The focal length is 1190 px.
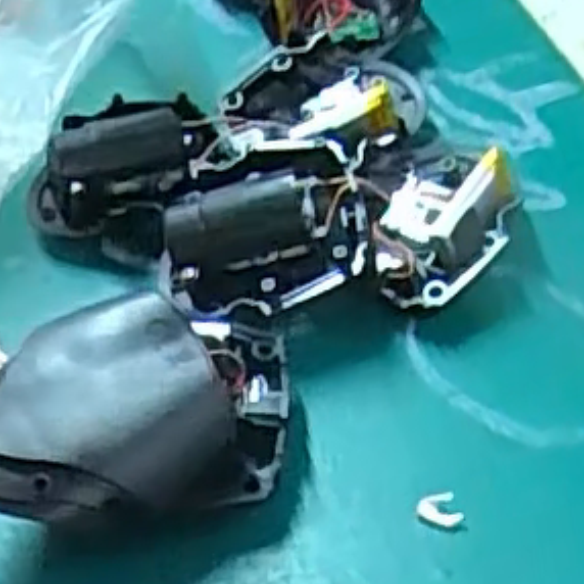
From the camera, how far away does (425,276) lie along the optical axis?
313 millimetres

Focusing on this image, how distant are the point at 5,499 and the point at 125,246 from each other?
0.104 m

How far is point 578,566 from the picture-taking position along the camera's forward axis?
25.9 cm

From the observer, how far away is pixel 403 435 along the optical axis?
0.291 metres

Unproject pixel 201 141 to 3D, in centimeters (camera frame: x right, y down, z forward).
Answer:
(-2.8, -4.6, 36.8)

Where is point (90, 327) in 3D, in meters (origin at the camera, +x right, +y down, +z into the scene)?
(-0.046, 0.008, 0.275)

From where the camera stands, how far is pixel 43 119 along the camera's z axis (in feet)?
1.138

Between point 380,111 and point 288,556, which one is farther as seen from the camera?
point 380,111

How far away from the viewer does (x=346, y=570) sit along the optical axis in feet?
0.878

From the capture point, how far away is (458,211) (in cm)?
30.8

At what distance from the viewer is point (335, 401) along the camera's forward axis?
30.2 centimetres

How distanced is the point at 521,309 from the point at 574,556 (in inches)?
2.99

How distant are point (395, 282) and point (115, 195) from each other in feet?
0.290

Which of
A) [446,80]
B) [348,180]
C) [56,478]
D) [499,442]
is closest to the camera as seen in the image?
[56,478]

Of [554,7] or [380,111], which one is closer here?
[380,111]

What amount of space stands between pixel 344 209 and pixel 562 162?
8.3cm

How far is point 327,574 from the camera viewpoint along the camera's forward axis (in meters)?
0.268

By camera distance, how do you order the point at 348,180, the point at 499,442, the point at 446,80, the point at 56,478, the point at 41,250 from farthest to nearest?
1. the point at 446,80
2. the point at 41,250
3. the point at 348,180
4. the point at 499,442
5. the point at 56,478

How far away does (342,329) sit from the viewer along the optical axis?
31.4cm

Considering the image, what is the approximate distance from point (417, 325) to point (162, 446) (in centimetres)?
8.4

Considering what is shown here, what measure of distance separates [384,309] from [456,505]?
0.061 metres

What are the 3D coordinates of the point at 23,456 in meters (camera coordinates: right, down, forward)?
(-0.058, 0.036, 0.259)

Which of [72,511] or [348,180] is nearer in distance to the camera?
[72,511]
